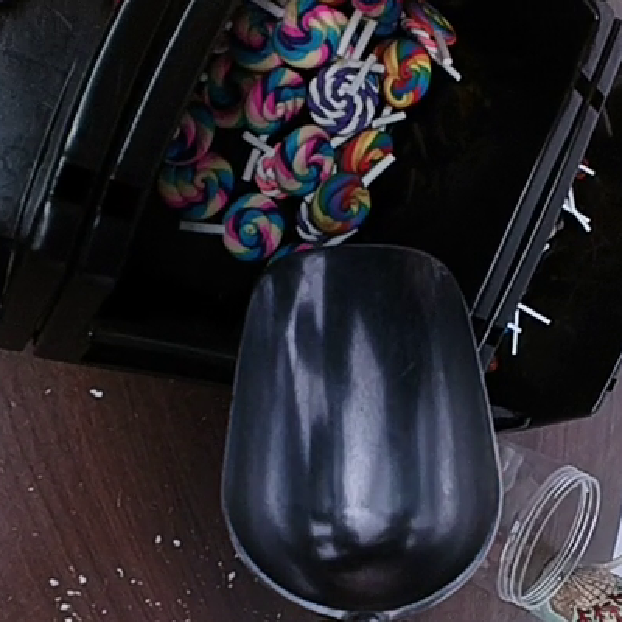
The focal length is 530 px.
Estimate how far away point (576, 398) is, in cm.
26.5
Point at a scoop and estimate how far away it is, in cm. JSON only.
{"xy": [361, 495], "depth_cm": 10.7}
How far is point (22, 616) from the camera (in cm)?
18.0
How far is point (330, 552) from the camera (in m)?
0.101
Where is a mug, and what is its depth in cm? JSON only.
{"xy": [615, 616], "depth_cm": 42.4}
